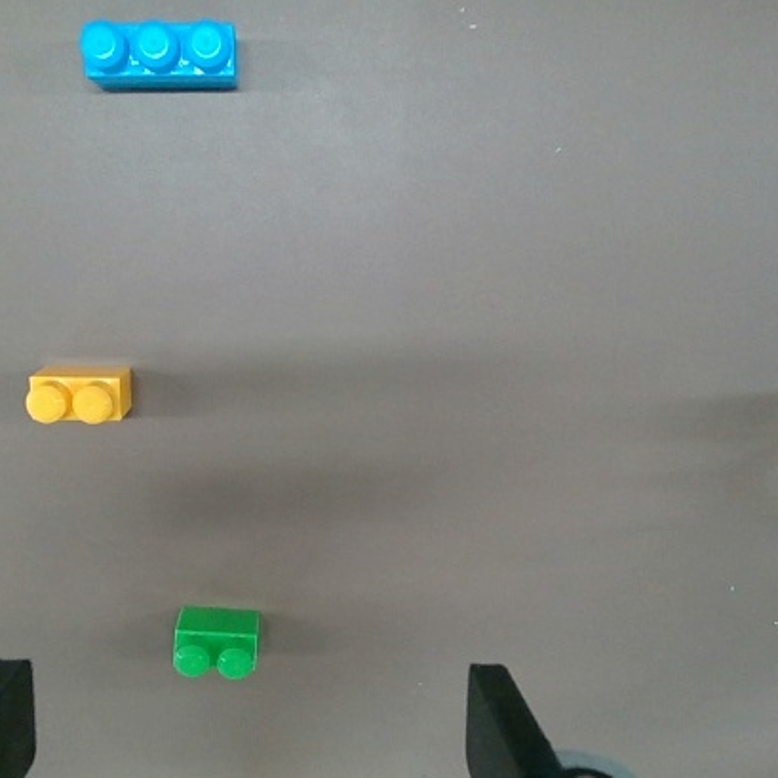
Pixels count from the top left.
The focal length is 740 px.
**Question:** On a mirror-reversed display of this view, which side of the green two-stud brick seen at (217, 641) would the yellow block seen at (80, 396) show up on, left or right?
**Answer:** Right.

**Question:** If this image had been mistakenly mirrored left-to-right, on which side of the yellow block seen at (80, 396) would the green two-stud brick seen at (217, 641) appear, right or left?
**Answer:** Left.

**Question:** If the blue three-stud brick seen at (158, 52) were knocked straight sideways toward the farther of the photo's left and right edges, which edge would it head for, right or left?
**Answer:** Right.

